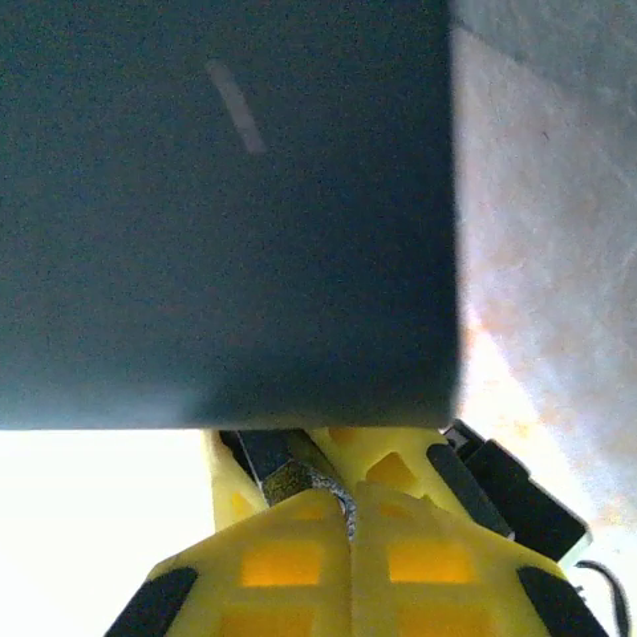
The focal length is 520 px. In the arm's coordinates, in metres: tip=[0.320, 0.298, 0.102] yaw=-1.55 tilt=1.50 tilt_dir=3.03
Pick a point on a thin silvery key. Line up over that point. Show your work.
Thin silvery key: at (349, 512)
Spot straight below the gripper: right of the image
Offset right in the image ≈ -0.006 m
Offset up in the image ≈ 0.010 m
Image right, in the arm's axes = (cos(yaw), sin(yaw)) = (cos(-1.55), sin(-1.55)) = (0.021, -1.000)
Image up, in the arm's axes = (-sin(yaw), cos(yaw)) = (1.000, 0.021)
Move = offset right × image right + offset up × image up = -0.006 × (0.021, -1.000) + 0.010 × (1.000, 0.021) = (0.010, 0.006) m
New position = tip + move = (0.320, 0.298) + (0.010, 0.006) = (0.330, 0.304) m
Distance to move = √(0.010² + 0.006²) = 0.012 m
Lined up already (within 0.02 m)? 0.012 < 0.02, so yes
